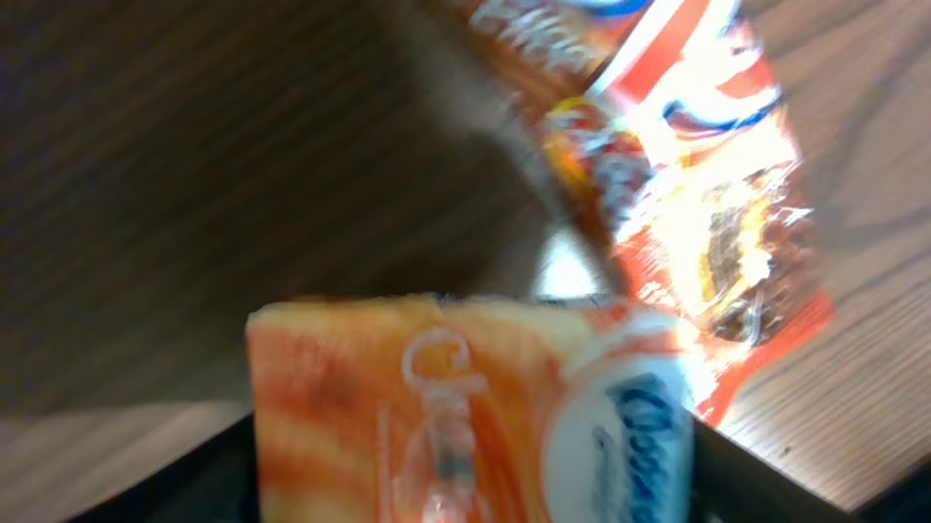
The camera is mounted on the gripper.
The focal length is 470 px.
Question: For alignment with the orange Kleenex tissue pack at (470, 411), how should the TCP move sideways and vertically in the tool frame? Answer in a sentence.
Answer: Shift it 0.0 inches to the right and 0.9 inches up.

